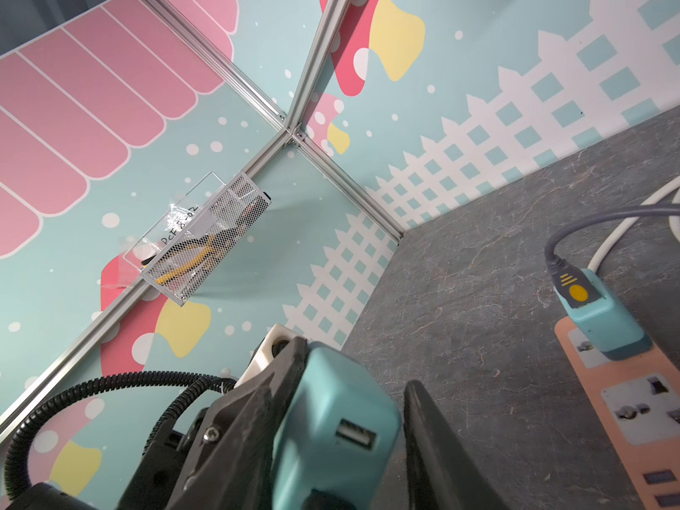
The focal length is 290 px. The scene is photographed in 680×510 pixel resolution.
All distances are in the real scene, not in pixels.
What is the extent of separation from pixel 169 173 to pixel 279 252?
30.4 cm

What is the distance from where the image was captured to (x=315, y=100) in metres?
0.678

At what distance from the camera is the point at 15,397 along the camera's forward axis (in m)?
0.484

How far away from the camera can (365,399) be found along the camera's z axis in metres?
0.080

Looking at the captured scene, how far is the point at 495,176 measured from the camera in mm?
566

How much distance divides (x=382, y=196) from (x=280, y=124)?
333 mm

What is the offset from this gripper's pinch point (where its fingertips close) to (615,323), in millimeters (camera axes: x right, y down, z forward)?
(176, -8, 90)

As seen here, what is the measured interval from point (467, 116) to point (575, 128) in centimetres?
15.9

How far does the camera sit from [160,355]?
57.5 centimetres

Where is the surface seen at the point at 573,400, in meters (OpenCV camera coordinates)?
(0.187, 0.109, 0.237)

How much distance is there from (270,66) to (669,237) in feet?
2.430

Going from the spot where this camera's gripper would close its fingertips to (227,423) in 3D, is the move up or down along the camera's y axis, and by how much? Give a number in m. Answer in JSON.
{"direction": "down", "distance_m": 0.024}

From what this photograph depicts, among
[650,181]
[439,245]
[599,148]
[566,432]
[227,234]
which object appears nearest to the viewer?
[566,432]

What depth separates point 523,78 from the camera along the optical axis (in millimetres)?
431

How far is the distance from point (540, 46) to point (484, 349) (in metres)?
0.390

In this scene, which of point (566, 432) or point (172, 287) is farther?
point (172, 287)

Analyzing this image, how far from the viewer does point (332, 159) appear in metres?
0.793

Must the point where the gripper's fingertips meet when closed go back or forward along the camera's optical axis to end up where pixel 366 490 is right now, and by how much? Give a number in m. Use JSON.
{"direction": "back", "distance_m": 0.018}

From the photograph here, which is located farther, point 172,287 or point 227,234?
point 227,234

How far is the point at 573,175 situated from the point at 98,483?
2.955 ft

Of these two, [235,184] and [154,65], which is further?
[154,65]

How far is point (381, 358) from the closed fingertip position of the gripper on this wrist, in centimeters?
42.3

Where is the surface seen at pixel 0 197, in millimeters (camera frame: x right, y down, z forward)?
(-650, -102, 522)

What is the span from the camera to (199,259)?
1.679ft

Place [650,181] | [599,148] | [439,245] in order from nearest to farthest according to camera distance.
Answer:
[650,181] → [599,148] → [439,245]

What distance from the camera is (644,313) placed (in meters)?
0.235

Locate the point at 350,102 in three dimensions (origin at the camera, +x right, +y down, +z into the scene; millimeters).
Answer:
(22, -318, 627)
